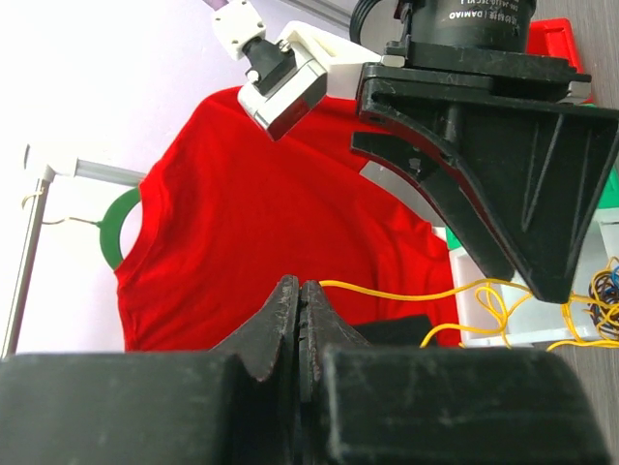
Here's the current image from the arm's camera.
* **depth of point (350, 243):** 64.8 cm
* **viewer distance to point (93, 151):** 64.4 cm
* **viewer distance to point (162, 191):** 50.6 cm
